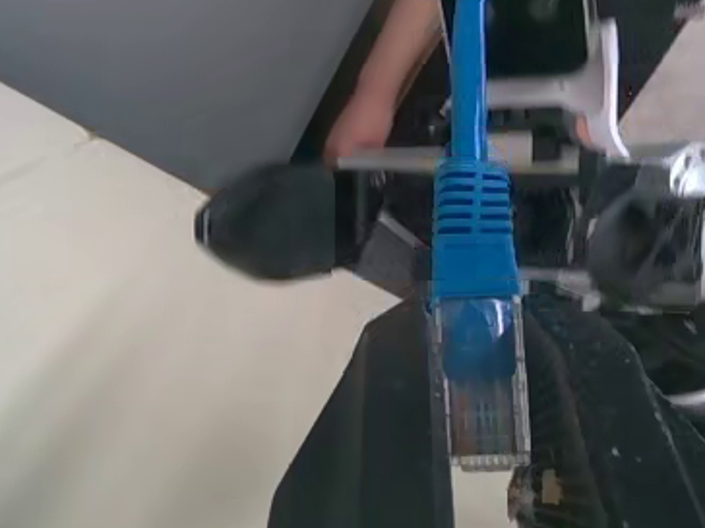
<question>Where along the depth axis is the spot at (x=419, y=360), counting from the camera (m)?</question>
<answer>0.079 metres or so.</answer>
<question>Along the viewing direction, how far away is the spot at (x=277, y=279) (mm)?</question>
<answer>187 millimetres from the camera.</answer>
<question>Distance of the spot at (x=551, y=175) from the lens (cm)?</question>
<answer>It's roughly 20.0 centimetres from the lens.</answer>
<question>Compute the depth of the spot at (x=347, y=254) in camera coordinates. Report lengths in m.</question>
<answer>0.202 metres or so.</answer>
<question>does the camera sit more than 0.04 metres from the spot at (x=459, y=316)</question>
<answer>Yes</answer>
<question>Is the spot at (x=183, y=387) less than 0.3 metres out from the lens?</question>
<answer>No</answer>
